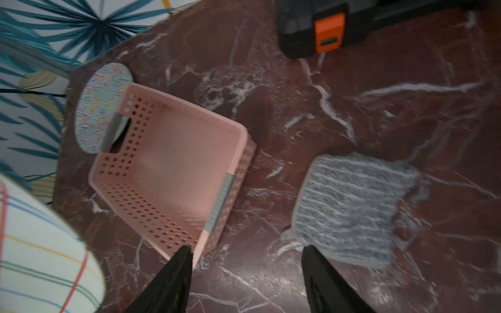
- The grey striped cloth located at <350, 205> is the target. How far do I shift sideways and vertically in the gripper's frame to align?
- right by 12.4 centimeters, down by 6.0 centimeters
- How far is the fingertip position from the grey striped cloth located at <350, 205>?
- 17.2 centimeters
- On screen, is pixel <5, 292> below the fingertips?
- yes
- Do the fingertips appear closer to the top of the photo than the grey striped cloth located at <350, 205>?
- no
